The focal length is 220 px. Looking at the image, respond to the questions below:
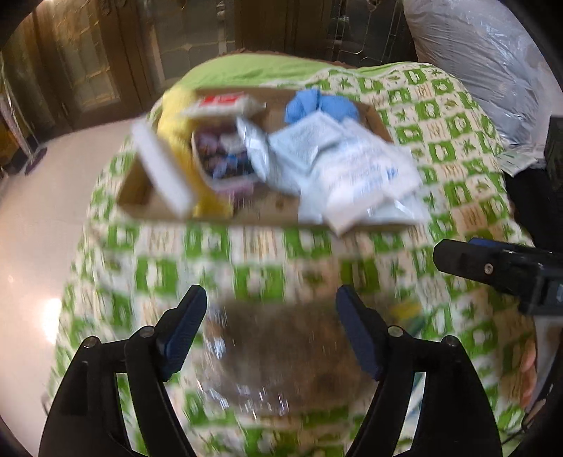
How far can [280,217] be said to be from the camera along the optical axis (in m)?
0.188

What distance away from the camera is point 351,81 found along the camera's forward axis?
0.967 feet

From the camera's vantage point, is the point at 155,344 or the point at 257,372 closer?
the point at 155,344

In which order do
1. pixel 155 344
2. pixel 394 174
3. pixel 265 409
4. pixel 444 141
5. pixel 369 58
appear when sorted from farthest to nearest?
pixel 369 58 > pixel 444 141 > pixel 394 174 > pixel 265 409 > pixel 155 344

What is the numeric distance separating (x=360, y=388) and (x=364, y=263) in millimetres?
124

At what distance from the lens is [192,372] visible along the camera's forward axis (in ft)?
0.465

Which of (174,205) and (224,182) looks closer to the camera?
(174,205)

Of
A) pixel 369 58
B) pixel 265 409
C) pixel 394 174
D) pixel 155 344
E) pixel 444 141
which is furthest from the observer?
pixel 369 58

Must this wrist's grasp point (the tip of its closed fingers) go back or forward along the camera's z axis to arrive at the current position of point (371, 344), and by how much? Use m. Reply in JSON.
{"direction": "back", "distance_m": 0.064}

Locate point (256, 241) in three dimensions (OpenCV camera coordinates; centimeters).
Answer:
(-1.5, 1.2, 20.7)

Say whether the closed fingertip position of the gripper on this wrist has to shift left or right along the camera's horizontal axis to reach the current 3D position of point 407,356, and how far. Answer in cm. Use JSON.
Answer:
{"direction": "right", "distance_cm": 4.8}

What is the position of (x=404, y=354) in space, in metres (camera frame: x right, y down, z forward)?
(0.047, 0.044, 0.056)

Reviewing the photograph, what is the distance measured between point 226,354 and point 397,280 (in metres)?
0.181

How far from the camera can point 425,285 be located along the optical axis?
7.69 inches

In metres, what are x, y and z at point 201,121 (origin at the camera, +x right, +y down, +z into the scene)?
(-0.080, -0.124, 0.216)

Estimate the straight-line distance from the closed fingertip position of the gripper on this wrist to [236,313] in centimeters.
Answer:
6.1

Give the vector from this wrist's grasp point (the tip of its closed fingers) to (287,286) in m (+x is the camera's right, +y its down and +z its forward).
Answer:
(0.014, 0.016, 0.057)

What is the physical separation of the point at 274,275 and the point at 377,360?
0.137 metres

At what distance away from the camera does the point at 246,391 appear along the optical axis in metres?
0.134

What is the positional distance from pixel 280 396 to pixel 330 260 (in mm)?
133

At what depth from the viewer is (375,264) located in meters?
0.204

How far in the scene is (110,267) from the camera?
0.166 m

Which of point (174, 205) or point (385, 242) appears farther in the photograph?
point (385, 242)

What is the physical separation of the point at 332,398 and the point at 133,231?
0.818 feet

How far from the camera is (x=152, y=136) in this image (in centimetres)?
12.2

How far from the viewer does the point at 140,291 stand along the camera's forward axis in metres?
0.166

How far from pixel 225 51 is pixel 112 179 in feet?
3.404
